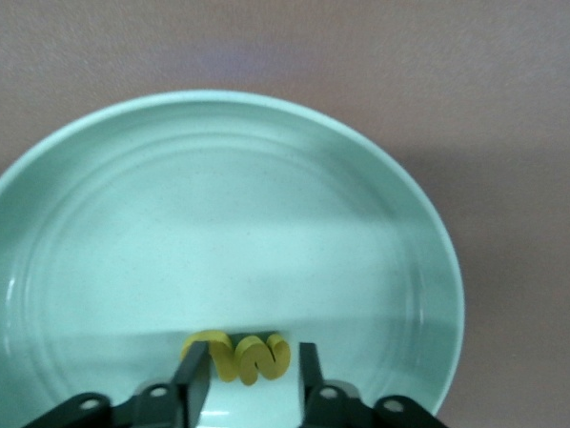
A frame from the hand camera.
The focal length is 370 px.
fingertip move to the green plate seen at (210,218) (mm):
18 to the left, 65 up, 4 back
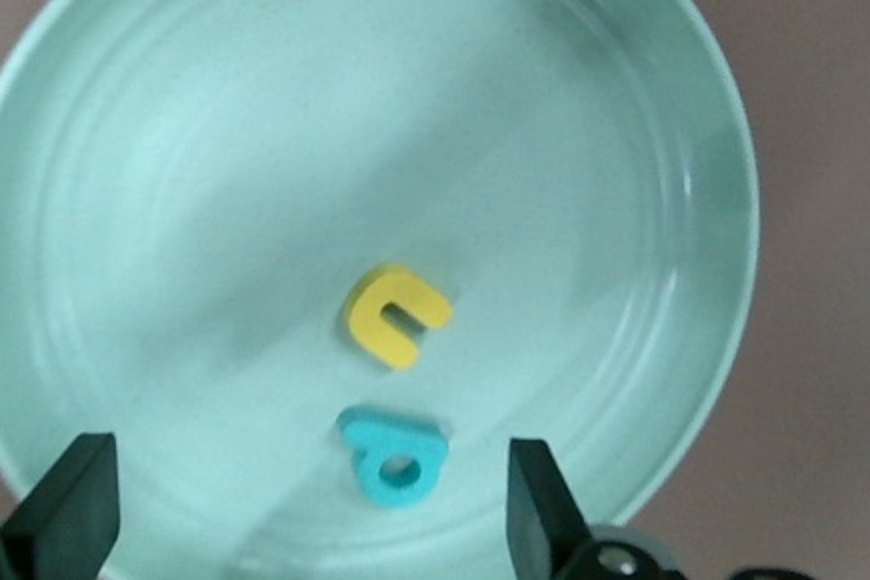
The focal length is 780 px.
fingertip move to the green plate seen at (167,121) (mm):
38 to the left, 72 up, 33 forward
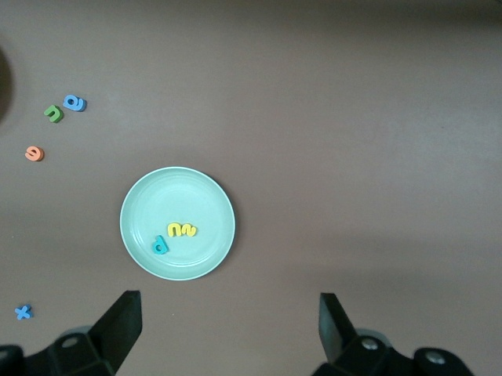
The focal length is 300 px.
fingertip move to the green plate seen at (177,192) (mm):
118 to the left, 11 up, 375 forward
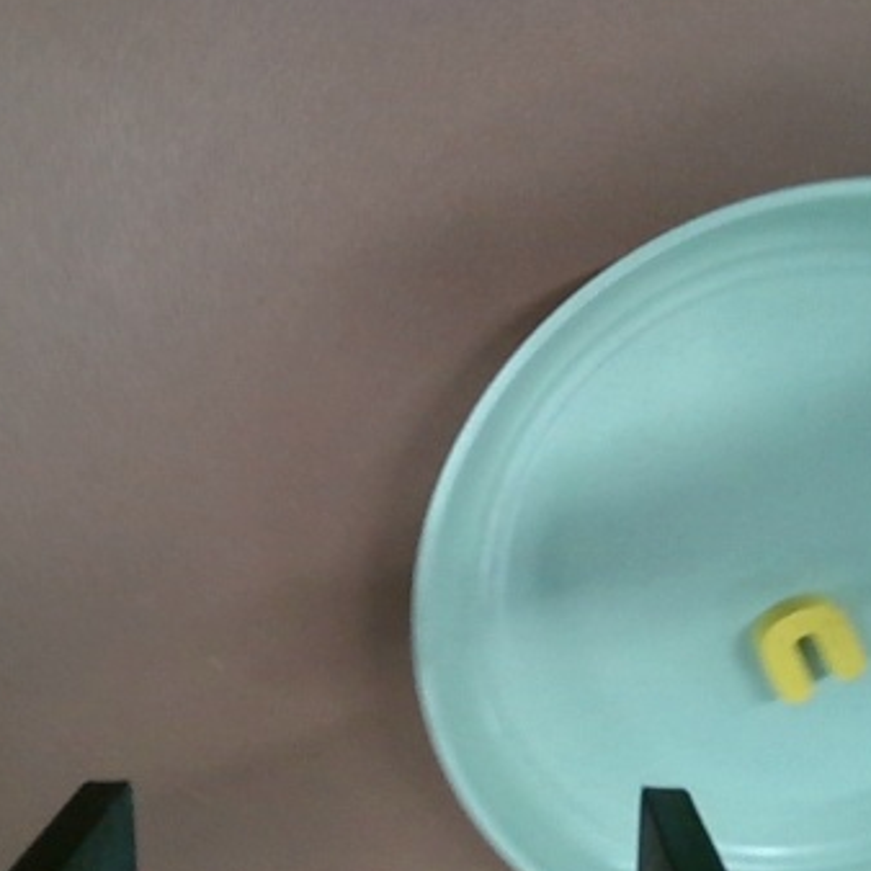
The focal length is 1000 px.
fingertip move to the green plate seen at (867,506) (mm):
112 to the right, 38 up, 86 forward
